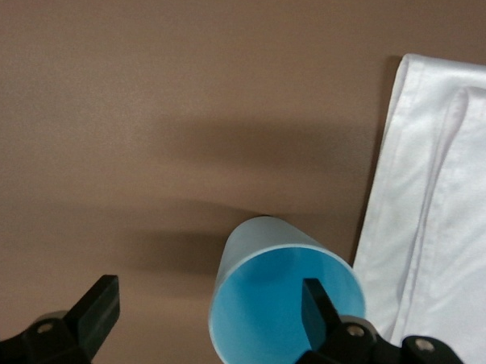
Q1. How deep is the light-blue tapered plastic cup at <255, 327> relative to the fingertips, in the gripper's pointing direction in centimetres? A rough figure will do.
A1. 2 cm

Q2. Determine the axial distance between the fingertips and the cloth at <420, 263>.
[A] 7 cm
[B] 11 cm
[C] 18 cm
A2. [A] 7 cm

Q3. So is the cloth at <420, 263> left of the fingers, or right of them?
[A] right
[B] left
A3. [A] right

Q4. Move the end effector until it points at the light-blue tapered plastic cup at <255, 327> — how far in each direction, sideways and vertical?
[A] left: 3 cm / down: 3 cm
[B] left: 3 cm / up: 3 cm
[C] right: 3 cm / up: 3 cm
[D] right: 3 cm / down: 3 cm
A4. [D] right: 3 cm / down: 3 cm

